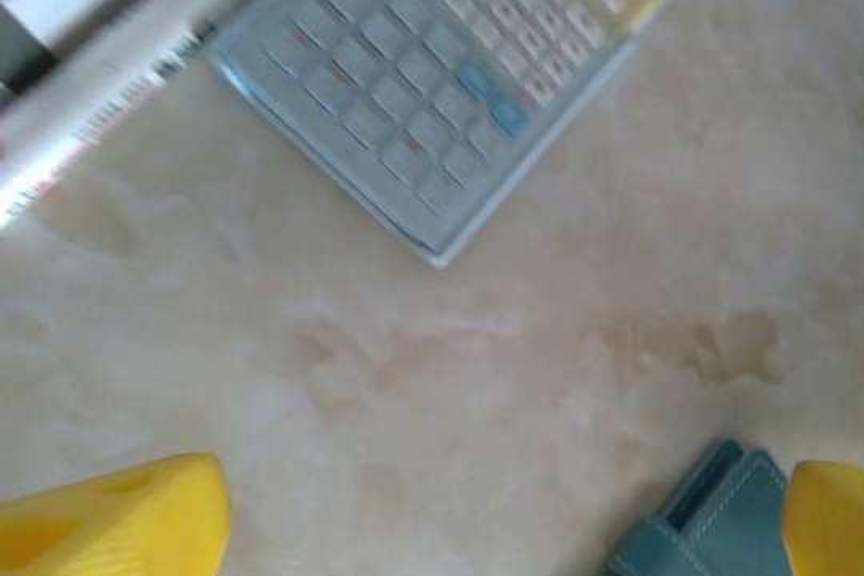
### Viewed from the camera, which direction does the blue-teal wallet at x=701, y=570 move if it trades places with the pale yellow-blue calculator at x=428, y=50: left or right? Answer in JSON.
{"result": "left"}

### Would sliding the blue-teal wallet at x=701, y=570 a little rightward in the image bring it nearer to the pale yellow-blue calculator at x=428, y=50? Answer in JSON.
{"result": "no"}

